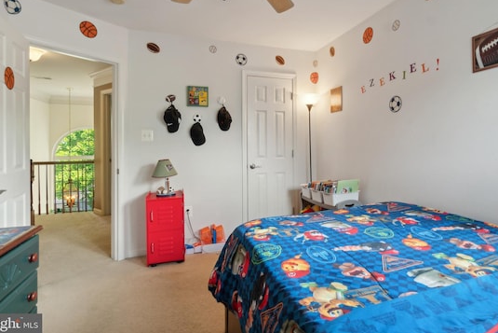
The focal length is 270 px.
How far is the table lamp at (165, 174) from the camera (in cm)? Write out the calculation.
Edge pixels: (167, 159), (160, 195)
True span ~ 38.9 cm
Span in pixels = sqrt((167 - 160)**2 + (195 - 159)**2) = 37 px
Distance from the camera = focal length * true span / span in pixels = 270 * 38.9 / 37 = 283.9 cm
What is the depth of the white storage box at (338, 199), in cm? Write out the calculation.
Edge pixels: (323, 200), (359, 197)
True span ~ 35.2 cm
Span in pixels = sqrt((359 - 323)**2 + (200 - 197)**2) = 36 px
Distance from the camera = focal length * true span / span in pixels = 270 * 35.2 / 36 = 264.0 cm
